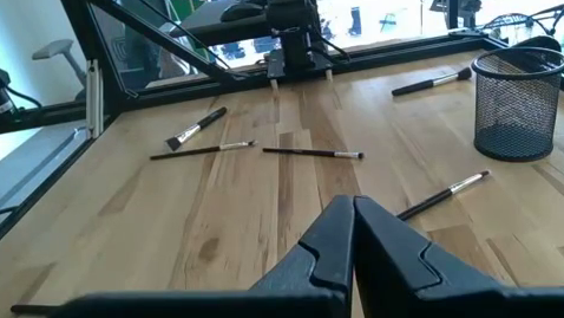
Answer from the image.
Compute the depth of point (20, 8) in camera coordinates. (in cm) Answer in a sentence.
From the lens, point (20, 8) is about 308.3 centimetres away.
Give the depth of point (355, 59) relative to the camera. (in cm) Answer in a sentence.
Looking through the camera, point (355, 59) is about 73.9 centimetres away.
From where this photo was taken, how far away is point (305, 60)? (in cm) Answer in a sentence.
In this image, the depth of point (305, 60) is roughly 73.0 centimetres.
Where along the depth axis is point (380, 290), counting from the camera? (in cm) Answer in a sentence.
Point (380, 290) appears at a camera distance of 7.6 centimetres.
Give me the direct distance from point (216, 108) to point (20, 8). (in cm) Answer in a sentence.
As the crow flies, point (216, 108) to point (20, 8) is 320.4 centimetres.
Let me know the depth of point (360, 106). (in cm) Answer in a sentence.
From the viewpoint of this photo, point (360, 106) is 58.3 centimetres away.
